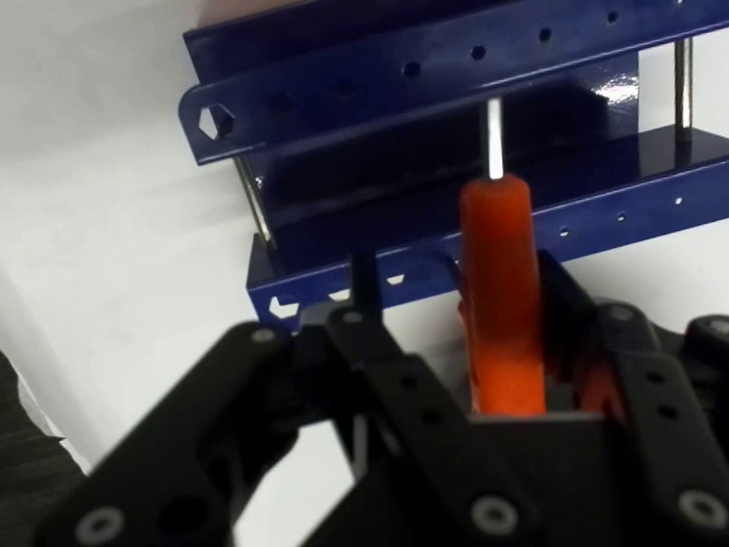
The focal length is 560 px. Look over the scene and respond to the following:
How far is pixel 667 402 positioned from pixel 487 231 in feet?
0.23

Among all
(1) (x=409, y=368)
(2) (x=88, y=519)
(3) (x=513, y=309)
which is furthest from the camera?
(3) (x=513, y=309)

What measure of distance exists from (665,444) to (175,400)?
0.256 feet

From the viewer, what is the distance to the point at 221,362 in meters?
0.11

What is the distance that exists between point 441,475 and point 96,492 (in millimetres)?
47

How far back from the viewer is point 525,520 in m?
0.07

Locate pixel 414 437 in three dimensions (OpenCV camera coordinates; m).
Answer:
(0.007, 0.024, 0.082)

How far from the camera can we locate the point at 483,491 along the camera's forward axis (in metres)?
0.07

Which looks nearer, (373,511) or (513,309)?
(373,511)

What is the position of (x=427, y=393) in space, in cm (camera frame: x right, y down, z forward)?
(1.0, 2.0, 9.2)

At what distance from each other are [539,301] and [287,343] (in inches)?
2.72

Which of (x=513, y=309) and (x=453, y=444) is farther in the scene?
(x=513, y=309)

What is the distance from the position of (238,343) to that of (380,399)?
0.04 m

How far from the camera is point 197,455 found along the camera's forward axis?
8.6cm

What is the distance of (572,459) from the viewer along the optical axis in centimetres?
8.7

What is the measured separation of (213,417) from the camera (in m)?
0.09

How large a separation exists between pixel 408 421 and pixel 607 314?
0.198 ft

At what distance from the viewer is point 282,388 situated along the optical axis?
0.11 m

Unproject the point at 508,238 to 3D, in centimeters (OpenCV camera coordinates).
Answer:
(3.8, -0.9, 14.7)

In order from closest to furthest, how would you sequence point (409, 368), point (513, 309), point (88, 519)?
point (88, 519)
point (409, 368)
point (513, 309)

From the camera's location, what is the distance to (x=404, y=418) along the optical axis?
8.6cm

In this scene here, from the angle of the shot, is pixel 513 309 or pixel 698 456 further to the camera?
pixel 513 309

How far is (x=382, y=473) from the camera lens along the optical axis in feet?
0.27
